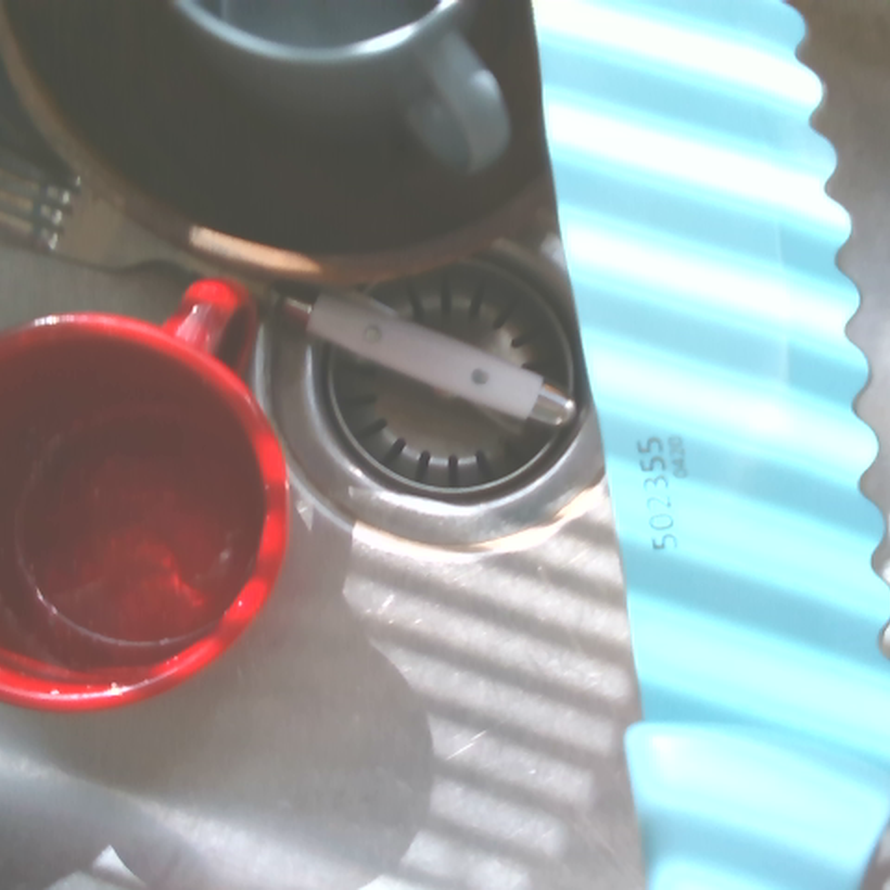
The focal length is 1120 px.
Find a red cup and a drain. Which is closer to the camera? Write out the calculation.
Red cup: at (75, 527), depth ≈ 32.6 cm
Drain: at (438, 399), depth ≈ 36.5 cm
Depths: 32.6 < 36.5
Closer: red cup
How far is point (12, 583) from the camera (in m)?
0.320
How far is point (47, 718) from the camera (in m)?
0.321
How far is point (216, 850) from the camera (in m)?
0.318
